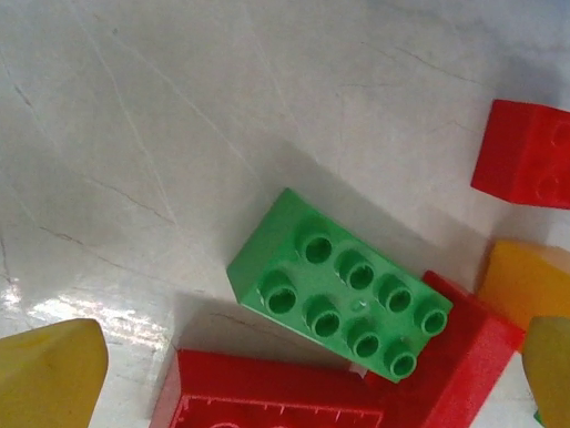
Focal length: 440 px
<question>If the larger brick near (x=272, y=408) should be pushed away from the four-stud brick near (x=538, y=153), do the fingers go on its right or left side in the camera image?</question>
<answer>right</answer>
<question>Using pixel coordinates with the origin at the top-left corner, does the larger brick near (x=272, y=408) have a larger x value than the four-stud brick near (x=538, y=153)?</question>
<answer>no</answer>
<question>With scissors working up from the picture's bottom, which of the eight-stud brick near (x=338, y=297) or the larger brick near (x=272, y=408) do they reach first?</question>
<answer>the larger brick</answer>
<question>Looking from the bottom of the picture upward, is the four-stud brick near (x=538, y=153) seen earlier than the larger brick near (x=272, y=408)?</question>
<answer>no</answer>
